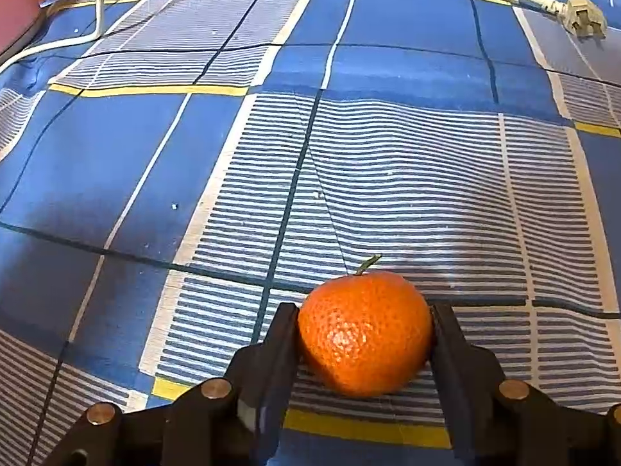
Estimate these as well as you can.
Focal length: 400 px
> 84 mm wide hole, the orange mandarin pass or not
Yes.
> What is the distance between the plug near (x=582, y=16) and the orange mandarin near (x=364, y=330), measured point to point? Give it in millimetres.
284
> Estimate depth: the orange mandarin. Give it in millimetres.
95
